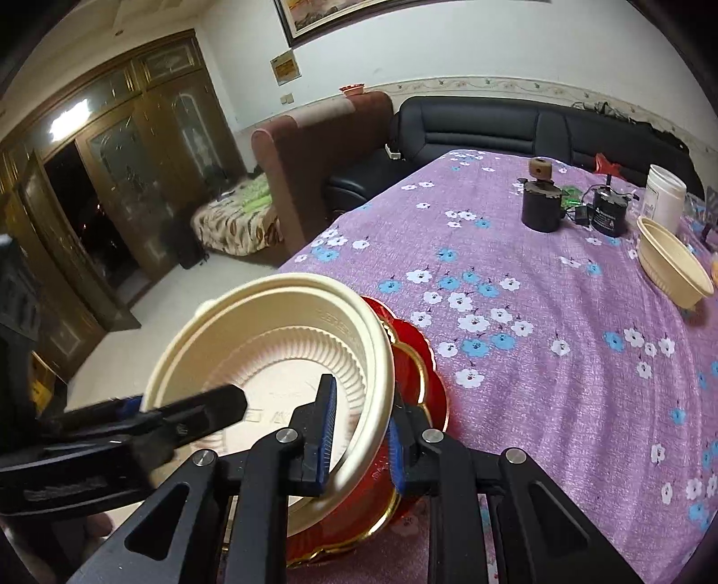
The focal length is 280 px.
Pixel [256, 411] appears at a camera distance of 15 cm.
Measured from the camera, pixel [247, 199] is 183 cm away.
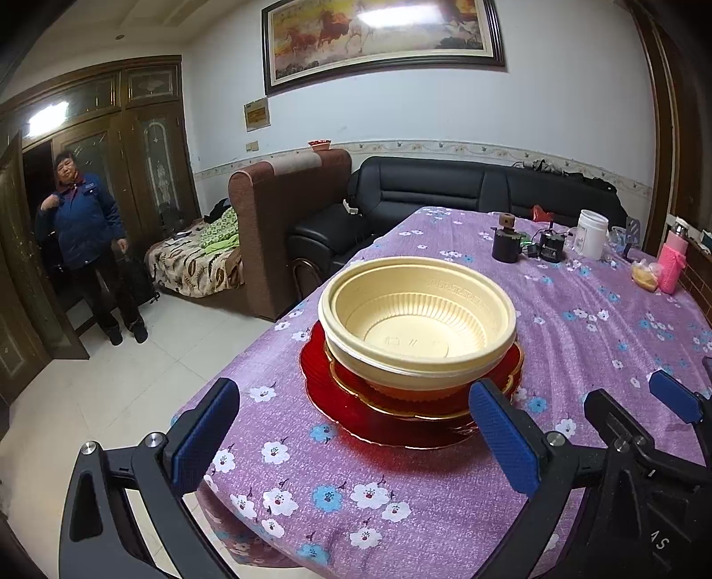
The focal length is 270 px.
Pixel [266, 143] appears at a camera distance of 213 cm.
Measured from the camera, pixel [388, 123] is 164 cm away.
